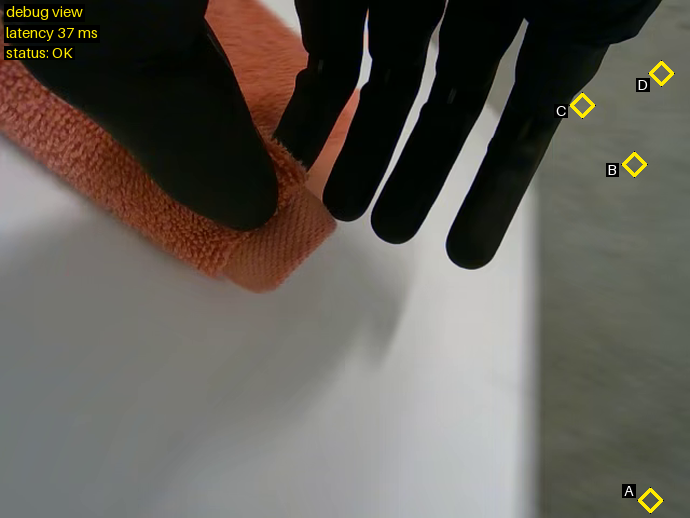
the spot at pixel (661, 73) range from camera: 0.505 m
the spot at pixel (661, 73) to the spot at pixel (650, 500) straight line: 0.780 m
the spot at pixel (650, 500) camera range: 0.806 m
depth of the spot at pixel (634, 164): 0.560 m
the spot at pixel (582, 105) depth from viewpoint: 0.551 m
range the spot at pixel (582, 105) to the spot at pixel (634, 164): 0.107 m
